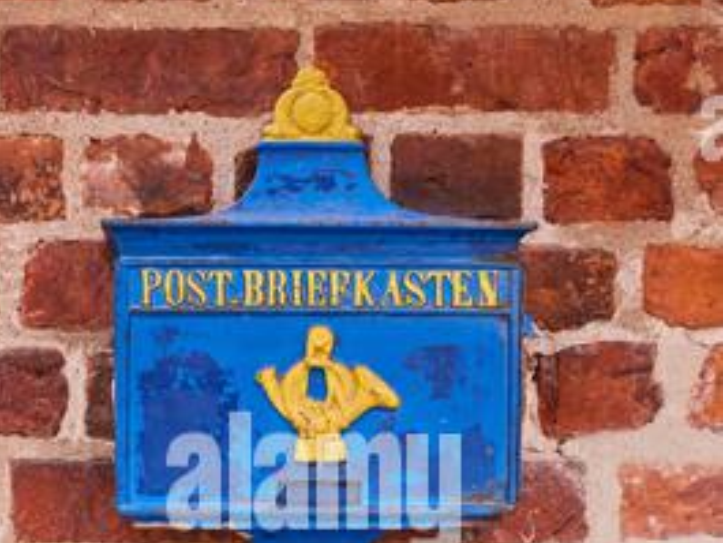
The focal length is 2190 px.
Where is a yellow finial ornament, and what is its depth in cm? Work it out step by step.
Pixel: (312, 110)
Opposite edges: (274, 107), (350, 115)
Apparent size = sqrt((350 - 274)^2 + (115 - 107)^2) = 76 px
Actual size ≈ 6.2 cm
Depth = focal length * actual size / apparent size = 2190 * 6.2 / 76 = 178.7 cm
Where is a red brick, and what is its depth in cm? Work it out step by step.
Pixel: (145, 69)
Opposite edges: (1, 69), (293, 69)
Apparent size = 293 - 1 = 292 px
Actual size ≈ 24.1 cm
Depth = focal length * actual size / apparent size = 2190 * 24.1 / 292 = 180.8 cm
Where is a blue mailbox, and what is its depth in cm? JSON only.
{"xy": [315, 364], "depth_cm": 173.2}
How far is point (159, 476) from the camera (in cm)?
174.0
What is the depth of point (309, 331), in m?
1.730
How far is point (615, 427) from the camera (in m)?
1.853
